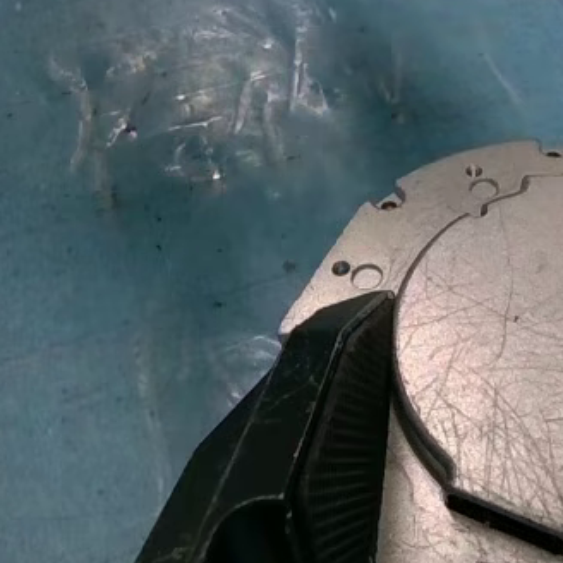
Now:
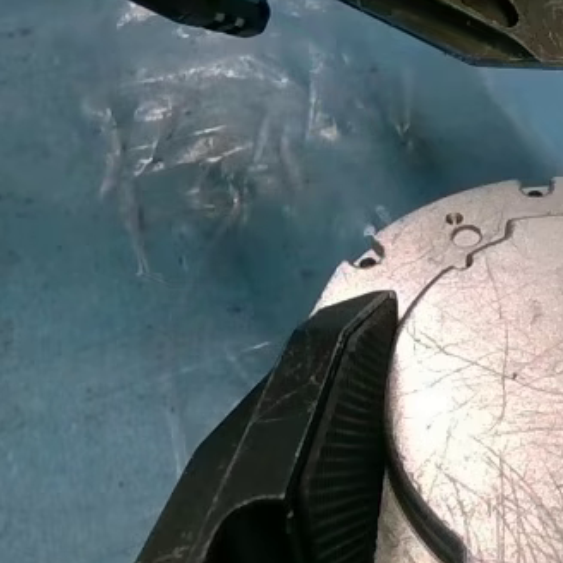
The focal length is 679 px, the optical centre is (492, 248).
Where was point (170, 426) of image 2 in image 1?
[151, 431]
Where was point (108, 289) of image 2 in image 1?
[82, 277]
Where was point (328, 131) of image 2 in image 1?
[314, 99]
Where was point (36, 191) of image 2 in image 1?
[1, 162]
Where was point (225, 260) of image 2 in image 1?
[205, 246]
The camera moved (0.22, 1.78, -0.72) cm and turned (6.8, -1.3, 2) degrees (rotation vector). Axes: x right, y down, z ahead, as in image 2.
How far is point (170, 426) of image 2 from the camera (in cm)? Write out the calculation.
In image 1: (151, 431)
Lens distortion: small
Without the rotation = (151, 431) rotated by (-6.8, 1.3, -2) degrees = (165, 530)
Parallax in y = 530 - 426 = 104 px
Pixels from centre = 530 - 248 = 282 px
Depth = (focal length * move down - pixels from centre * move ahead) / parallax = (679 * 1.78 - 282 * (-0.72)) / 104 = (1208.62 - (-203.04)) / 104 = 1411.66 / 104 = 13.6 cm
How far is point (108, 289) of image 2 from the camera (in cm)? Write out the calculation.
In image 1: (82, 277)
Lens distortion: small
Without the rotation = (82, 277) rotated by (-6.8, 1.3, -2) degrees = (100, 372)
Parallax in y = 372 - 289 = 83 px
Pixels from centre = 372 - 248 = 124 px
Depth = (focal length * move down - pixels from centre * move ahead) / parallax = (679 * 1.78 - 124 * (-0.72)) / 83 = (1208.62 - (-89.28)) / 83 = 1297.9 / 83 = 15.6 cm
